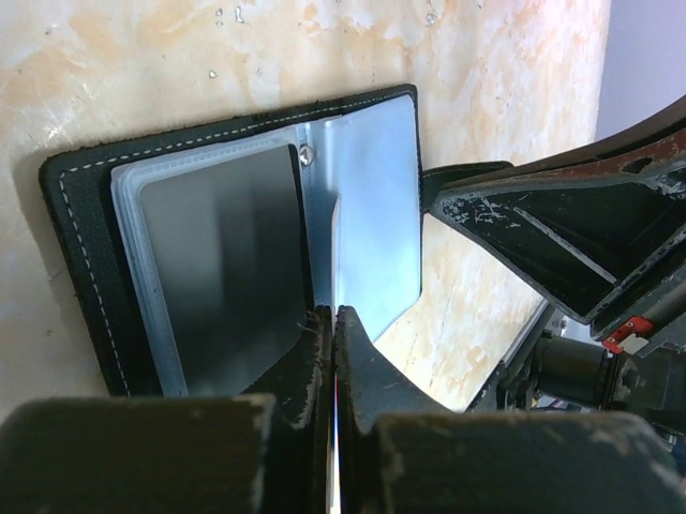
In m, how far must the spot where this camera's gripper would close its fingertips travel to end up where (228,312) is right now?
0.036

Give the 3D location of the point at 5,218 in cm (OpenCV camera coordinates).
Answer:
(-6.7, -0.8, 8.9)

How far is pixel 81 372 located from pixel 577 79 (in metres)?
0.497

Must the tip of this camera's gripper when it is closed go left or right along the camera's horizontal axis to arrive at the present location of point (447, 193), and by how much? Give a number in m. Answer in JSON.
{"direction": "right", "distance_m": 0.048}

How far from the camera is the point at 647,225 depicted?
0.168 metres

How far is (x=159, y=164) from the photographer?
104mm

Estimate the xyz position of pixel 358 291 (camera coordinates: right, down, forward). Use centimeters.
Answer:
(0.6, 1.4, 18.2)

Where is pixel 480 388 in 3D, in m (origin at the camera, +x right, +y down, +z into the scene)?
(0.111, 0.106, 0.374)

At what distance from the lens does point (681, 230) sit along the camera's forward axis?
0.503ft

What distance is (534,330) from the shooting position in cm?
46.8

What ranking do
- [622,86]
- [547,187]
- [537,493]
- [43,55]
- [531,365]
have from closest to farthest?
1. [537,493]
2. [43,55]
3. [547,187]
4. [531,365]
5. [622,86]

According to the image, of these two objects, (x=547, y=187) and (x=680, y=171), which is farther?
(x=547, y=187)

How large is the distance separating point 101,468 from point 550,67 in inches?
16.75

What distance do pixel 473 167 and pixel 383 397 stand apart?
160 mm

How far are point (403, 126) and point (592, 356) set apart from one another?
35.8 centimetres

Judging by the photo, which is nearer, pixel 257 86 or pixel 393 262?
pixel 257 86

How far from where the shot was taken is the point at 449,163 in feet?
0.821

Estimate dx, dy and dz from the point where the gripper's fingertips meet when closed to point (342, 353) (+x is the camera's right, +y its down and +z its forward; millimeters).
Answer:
(3, 2, -49)

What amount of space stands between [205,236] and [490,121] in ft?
0.745

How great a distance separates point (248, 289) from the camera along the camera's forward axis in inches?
5.21

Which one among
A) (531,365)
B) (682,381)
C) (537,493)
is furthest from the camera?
(531,365)

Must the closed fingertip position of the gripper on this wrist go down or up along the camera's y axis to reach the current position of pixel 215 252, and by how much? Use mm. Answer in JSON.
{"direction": "up", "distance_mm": 21}

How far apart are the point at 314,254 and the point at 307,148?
35mm

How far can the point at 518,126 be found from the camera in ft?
1.097

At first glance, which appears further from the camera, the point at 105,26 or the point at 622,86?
the point at 622,86

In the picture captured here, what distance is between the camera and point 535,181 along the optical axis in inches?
7.02

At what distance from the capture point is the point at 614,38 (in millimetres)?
576
